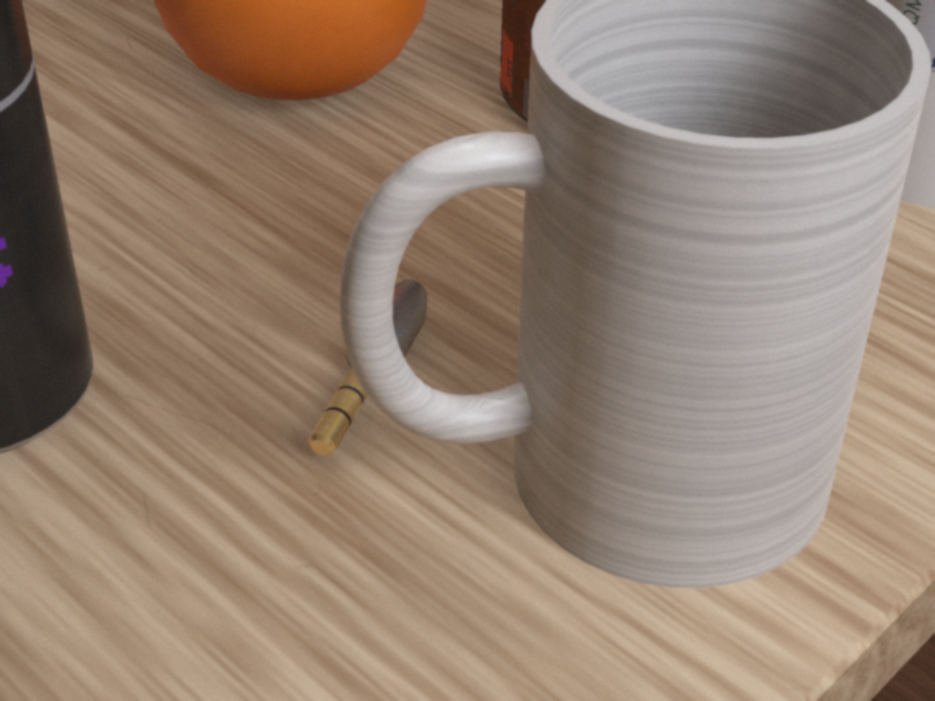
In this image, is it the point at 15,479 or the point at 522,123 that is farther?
the point at 522,123

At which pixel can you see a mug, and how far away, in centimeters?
[671, 272], 25.5 centimeters

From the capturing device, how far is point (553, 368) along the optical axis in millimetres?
287

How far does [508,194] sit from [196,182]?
0.281ft

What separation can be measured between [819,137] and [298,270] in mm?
176

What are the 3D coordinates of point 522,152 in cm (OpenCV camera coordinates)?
(1.0, -3.5, 26.3)

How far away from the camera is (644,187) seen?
0.25m

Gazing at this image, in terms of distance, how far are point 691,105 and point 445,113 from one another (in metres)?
0.15

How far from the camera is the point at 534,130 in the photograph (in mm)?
267

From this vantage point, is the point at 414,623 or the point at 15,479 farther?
the point at 15,479

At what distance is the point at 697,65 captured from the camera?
0.30 metres

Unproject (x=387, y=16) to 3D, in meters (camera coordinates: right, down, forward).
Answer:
(-0.022, -0.092, 0.415)

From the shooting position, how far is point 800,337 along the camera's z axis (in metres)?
0.27

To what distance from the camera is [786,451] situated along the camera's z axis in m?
0.28

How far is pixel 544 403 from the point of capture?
296mm

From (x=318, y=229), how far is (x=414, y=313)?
0.06 meters

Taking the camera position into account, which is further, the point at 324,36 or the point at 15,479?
the point at 324,36

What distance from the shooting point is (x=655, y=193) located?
0.809 ft
